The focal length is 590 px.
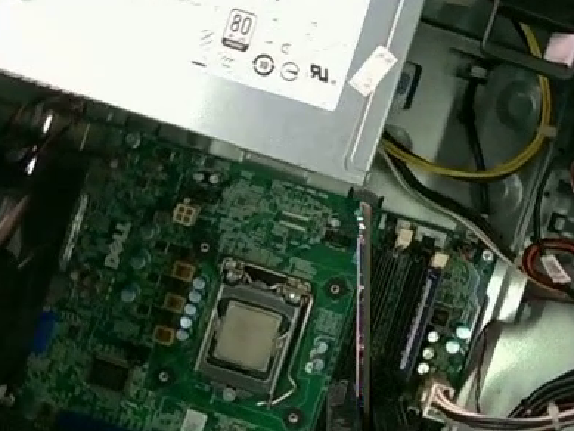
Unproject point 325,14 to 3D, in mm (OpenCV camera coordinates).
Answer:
(12, -62, 175)

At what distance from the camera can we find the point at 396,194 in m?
0.328

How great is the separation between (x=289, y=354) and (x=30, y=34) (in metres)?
0.209

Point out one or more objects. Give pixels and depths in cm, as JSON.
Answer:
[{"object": "sockets", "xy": [406, 295], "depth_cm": 31.4}]

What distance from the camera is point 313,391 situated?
1.075 ft

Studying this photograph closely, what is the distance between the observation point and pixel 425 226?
32.0 centimetres

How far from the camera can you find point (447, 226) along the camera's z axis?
1.060ft

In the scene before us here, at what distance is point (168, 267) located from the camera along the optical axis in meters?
0.329

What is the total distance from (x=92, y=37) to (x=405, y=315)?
211 millimetres

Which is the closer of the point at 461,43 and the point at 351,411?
the point at 351,411

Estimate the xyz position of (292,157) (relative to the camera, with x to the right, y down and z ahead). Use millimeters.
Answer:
(2, -18, 179)

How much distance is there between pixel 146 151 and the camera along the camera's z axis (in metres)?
0.326

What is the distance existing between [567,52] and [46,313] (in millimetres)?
290

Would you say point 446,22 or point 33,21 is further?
point 446,22

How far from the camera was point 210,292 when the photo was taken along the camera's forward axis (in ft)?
1.074

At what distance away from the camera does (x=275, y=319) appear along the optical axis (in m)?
0.321

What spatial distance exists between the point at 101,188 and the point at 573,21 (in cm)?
25.1

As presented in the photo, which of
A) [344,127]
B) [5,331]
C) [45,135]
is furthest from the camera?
[45,135]
